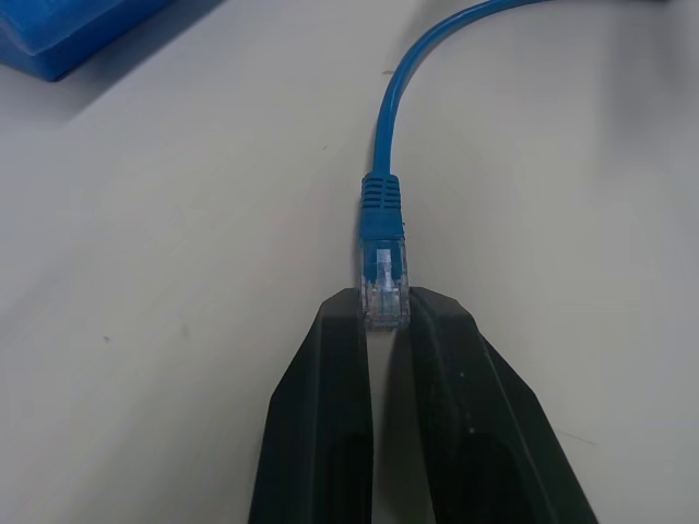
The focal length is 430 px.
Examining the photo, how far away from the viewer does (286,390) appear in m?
0.066

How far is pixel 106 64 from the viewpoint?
0.150 m

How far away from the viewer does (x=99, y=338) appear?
0.316 ft

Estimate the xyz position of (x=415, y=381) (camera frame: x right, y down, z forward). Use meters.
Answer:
(0.012, 0.022, 0.081)

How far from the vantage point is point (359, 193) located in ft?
0.377

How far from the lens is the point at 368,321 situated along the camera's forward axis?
9.2 cm

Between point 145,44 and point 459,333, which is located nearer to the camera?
point 459,333

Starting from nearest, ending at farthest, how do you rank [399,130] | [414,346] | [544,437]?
1. [544,437]
2. [414,346]
3. [399,130]

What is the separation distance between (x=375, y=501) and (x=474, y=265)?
0.056 m

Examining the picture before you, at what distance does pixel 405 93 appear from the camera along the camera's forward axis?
0.134 metres

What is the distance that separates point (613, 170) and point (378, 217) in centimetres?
7.5

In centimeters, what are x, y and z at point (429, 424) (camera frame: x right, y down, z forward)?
(1.3, 2.7, 7.2)

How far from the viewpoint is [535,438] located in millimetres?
60

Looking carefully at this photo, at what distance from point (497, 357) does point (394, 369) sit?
25 mm

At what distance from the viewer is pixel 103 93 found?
0.469ft

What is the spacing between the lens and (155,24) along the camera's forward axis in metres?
0.163

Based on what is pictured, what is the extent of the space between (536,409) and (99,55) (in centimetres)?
17.7

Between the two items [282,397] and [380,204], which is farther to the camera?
[380,204]

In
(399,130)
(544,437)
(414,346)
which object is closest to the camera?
(544,437)

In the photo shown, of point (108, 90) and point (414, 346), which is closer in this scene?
point (414, 346)

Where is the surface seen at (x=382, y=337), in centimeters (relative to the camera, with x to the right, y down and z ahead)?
(0.7, 1.6, 9.3)
